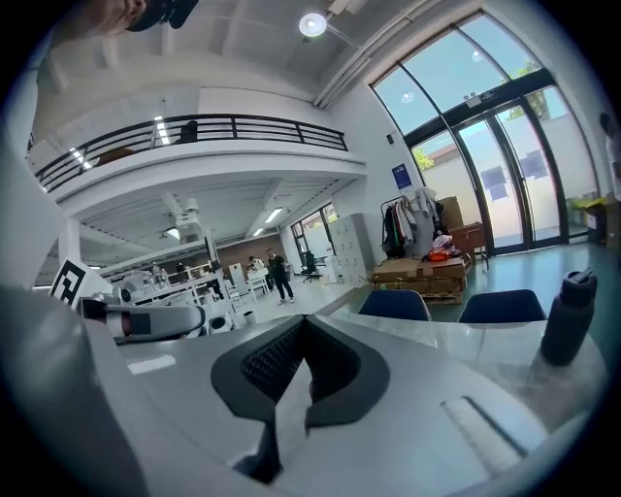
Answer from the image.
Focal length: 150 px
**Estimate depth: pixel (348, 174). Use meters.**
about 2.8 m

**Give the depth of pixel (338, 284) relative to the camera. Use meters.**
about 4.0 m

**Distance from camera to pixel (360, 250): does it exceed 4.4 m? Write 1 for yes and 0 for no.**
0

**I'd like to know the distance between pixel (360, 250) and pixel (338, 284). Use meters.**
about 1.3 m

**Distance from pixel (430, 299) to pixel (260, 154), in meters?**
about 2.9 m

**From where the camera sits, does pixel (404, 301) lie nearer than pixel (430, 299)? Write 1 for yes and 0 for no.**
1

